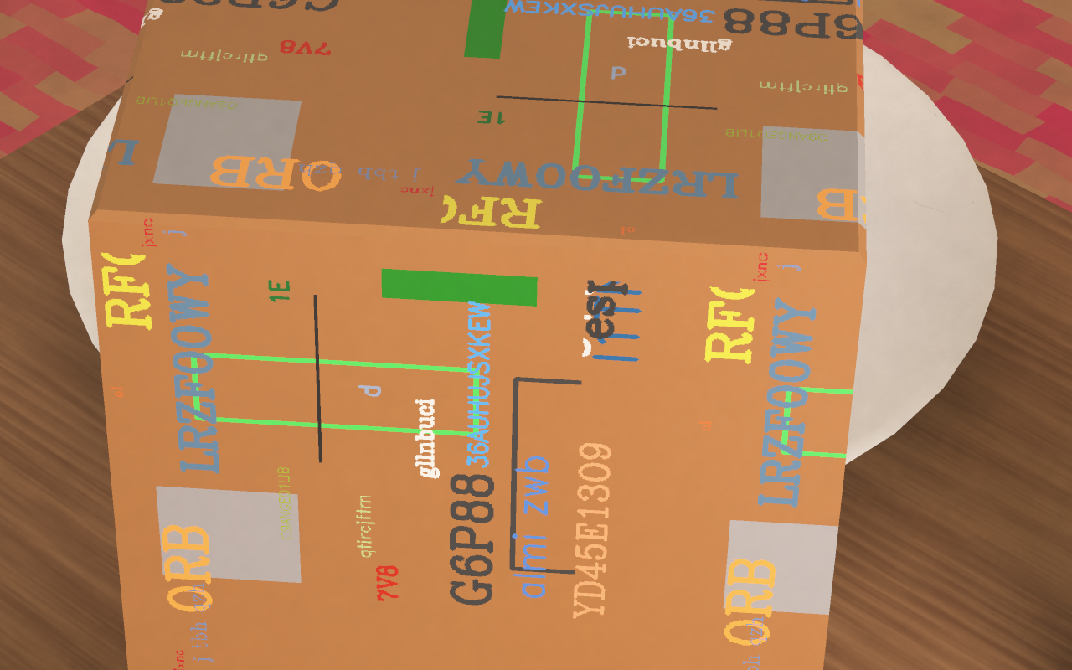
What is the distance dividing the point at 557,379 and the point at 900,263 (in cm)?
35.2

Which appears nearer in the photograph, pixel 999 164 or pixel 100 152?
pixel 100 152

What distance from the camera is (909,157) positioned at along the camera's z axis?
2.246 feet

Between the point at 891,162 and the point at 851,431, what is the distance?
8.8cm

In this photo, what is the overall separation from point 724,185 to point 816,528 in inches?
1.50

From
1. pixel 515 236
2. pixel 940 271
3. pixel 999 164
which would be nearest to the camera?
pixel 515 236

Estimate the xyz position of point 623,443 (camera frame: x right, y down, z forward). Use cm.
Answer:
(0.9, 1.1, 32.4)

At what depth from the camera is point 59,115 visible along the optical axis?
5.963 ft

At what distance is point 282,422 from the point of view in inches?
12.82

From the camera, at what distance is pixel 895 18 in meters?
1.903

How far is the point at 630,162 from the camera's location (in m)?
0.318

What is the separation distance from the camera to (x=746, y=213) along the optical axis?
0.312m

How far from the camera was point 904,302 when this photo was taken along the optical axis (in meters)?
0.653

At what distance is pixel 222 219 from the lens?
31.0 centimetres

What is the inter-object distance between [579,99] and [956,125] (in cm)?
152.1

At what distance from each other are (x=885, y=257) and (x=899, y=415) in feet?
0.189

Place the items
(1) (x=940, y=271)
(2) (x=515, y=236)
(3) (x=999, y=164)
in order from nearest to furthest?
(2) (x=515, y=236) < (1) (x=940, y=271) < (3) (x=999, y=164)

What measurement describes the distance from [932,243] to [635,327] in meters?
0.357

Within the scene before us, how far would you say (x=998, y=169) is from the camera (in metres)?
1.796

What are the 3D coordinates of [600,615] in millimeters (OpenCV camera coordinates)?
(7, 29, 340)

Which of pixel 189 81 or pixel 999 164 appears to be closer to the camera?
pixel 189 81

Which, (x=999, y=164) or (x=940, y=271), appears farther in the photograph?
(x=999, y=164)

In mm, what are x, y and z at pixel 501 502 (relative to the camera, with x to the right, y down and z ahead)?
(-3, 17, 331)
